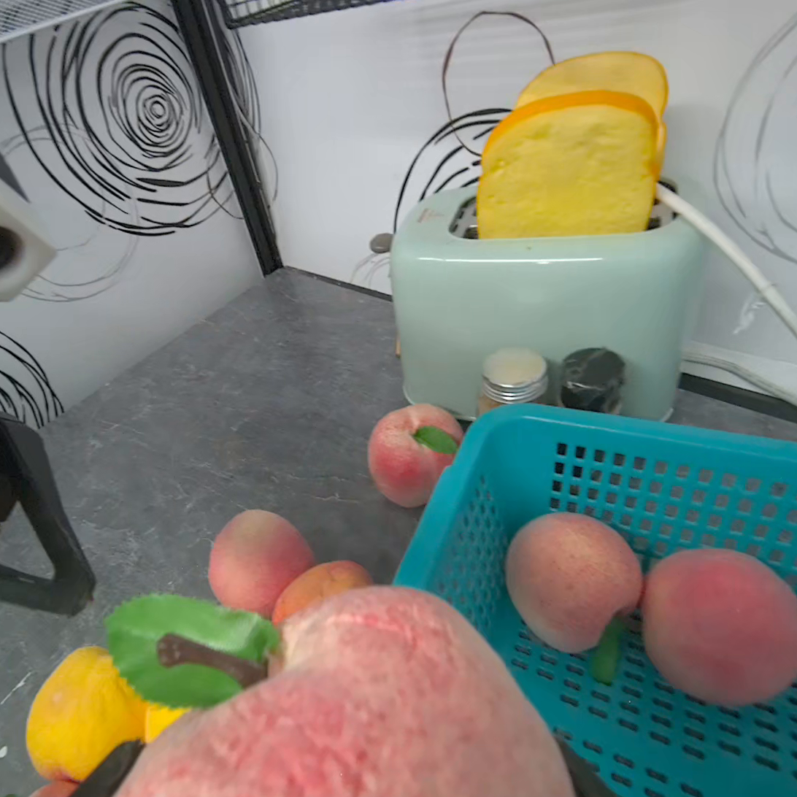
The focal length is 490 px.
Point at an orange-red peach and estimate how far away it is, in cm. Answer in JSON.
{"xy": [405, 463], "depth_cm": 36.7}
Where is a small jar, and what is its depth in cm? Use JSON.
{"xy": [517, 369], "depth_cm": 32.7}
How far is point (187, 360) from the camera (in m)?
0.671
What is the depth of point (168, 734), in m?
0.071
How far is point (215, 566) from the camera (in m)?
0.344
